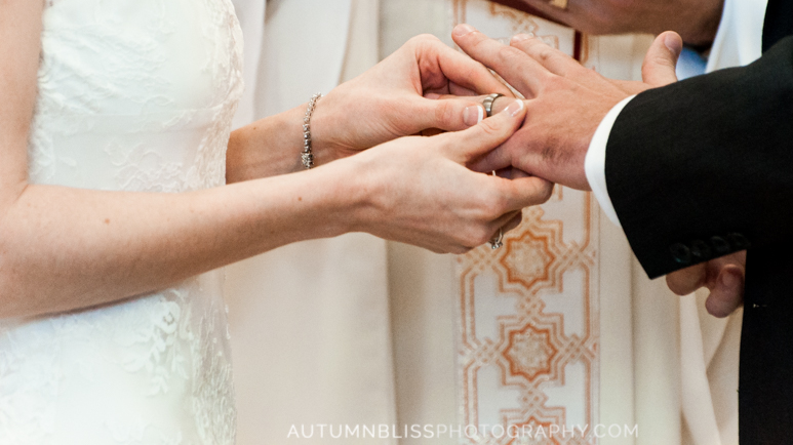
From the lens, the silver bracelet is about eighty-two centimetres away.
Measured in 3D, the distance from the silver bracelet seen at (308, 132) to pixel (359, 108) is four centimetres.
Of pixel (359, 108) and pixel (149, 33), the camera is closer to pixel (149, 33).
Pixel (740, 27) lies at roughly eighty-nine centimetres from the camera.
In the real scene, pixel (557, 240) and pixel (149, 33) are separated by forty-two centimetres, point to point.
